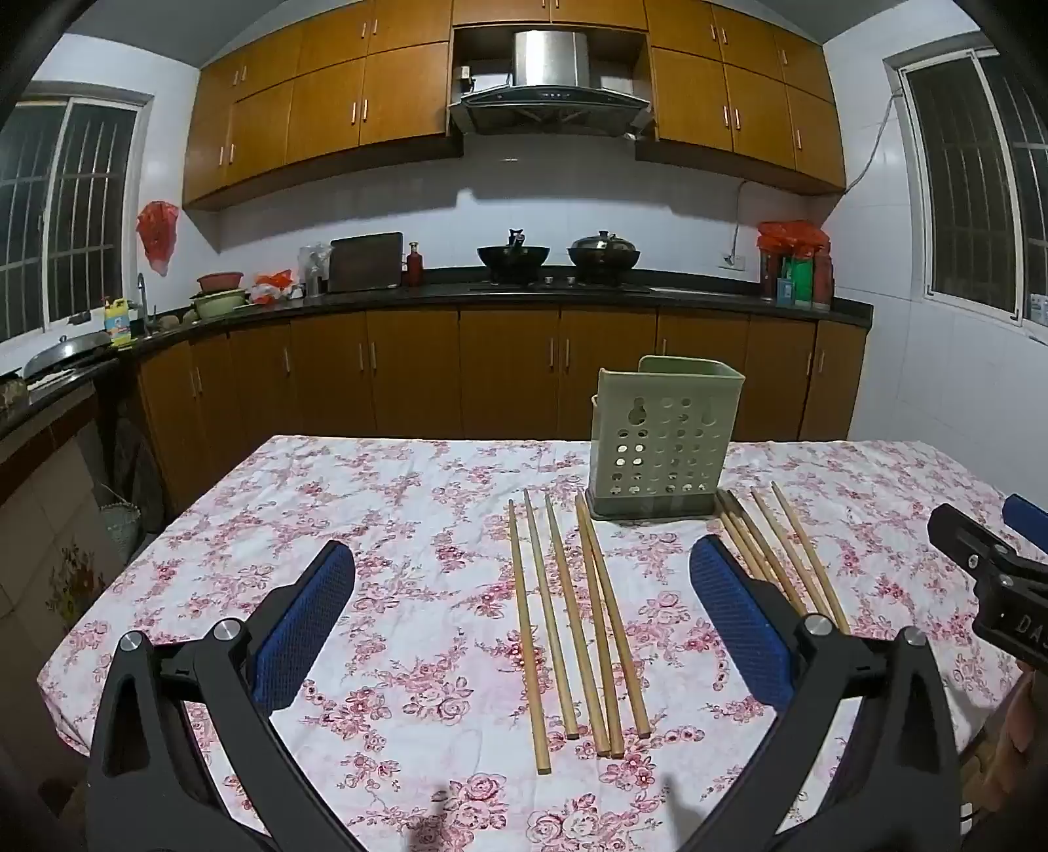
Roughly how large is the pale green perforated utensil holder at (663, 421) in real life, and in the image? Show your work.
Real span ≈ 15.9 cm
Edge pixels: (659, 518), (670, 356)
Span in pixels = sqrt((670 - 659)^2 + (518 - 356)^2) = 162 px
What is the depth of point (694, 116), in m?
1.31
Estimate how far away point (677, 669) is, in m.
0.21
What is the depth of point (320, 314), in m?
1.49
